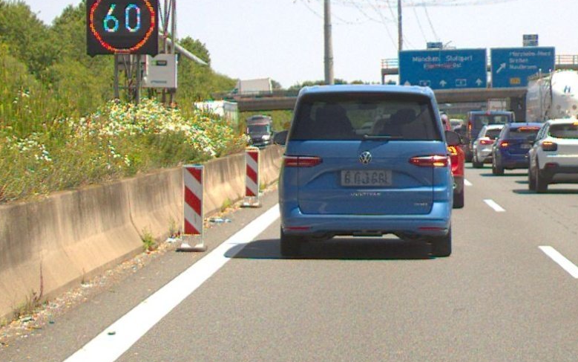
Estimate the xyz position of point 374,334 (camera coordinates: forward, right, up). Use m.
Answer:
(17.65, 0.59, -1.05)

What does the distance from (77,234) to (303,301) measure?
8.96ft

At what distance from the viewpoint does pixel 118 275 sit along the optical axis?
23795 mm

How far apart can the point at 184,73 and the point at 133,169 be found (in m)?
18.3

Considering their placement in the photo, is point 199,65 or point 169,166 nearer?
point 169,166

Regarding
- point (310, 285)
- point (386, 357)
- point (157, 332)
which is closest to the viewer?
point (386, 357)

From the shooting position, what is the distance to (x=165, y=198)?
30.5 meters

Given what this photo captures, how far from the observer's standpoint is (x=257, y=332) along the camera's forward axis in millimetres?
17714

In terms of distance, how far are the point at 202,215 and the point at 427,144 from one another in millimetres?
7623

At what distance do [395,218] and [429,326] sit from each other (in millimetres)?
8537

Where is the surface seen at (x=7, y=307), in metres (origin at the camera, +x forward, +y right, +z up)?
(17.88, -1.97, -0.88)

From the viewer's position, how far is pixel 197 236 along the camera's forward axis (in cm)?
3098

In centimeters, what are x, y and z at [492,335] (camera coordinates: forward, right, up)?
(1772, 142, -107)

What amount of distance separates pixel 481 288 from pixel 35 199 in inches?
162

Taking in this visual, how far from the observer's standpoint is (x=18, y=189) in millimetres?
20070

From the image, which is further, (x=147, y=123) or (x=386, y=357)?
(x=147, y=123)

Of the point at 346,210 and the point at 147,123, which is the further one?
the point at 147,123

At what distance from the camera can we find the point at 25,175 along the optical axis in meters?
21.5

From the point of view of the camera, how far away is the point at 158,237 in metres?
28.4

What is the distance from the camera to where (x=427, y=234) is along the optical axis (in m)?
27.8

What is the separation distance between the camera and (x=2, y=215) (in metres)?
18.5

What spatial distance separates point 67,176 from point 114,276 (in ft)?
3.51

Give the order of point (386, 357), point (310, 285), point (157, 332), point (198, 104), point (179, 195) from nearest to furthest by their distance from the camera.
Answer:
point (386, 357), point (157, 332), point (310, 285), point (179, 195), point (198, 104)
